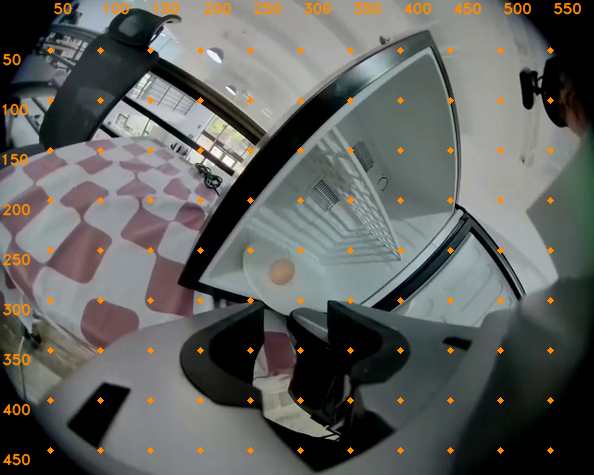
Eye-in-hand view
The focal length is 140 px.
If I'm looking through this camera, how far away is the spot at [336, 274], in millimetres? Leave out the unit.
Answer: 443
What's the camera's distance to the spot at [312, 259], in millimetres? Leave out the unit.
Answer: 470
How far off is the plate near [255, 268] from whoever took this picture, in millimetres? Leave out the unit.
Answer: 229
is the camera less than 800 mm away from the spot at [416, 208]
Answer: yes
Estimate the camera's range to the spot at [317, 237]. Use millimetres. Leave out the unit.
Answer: 448
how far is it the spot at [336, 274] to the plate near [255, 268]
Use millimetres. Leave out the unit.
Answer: 301
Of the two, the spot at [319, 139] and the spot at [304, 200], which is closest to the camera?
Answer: spot at [319, 139]
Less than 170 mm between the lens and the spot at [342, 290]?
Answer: no
